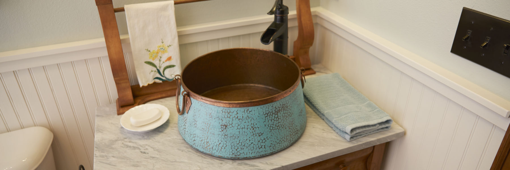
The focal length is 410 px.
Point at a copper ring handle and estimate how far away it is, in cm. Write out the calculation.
Position in the image: (184, 98)
Edges: (177, 74), (183, 113)
Size in pixels = √((183 − 177)² + (113 − 74)²) = 39 px
Real size ≈ 10.3 cm
Depth = focal length × real size / size in pixels = 410 × 10.3 / 39 = 108.3 cm
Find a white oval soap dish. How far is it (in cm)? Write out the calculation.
Position in the image: (145, 117)
Edges: (120, 122), (169, 112)
Size in pixels = √((169 − 120)² + (122 − 112)²) = 50 px
Real size ≈ 14.7 cm
Depth = focal length × real size / size in pixels = 410 × 14.7 / 50 = 120.5 cm
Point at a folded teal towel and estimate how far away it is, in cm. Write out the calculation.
Position in the image: (344, 106)
Edges: (306, 83), (384, 130)
Size in pixels = √((384 − 306)² + (130 − 83)²) = 91 px
Real size ≈ 27.5 cm
Depth = focal length × real size / size in pixels = 410 × 27.5 / 91 = 123.9 cm
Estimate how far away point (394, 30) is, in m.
1.195
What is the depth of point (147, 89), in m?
1.360
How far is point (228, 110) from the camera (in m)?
1.019
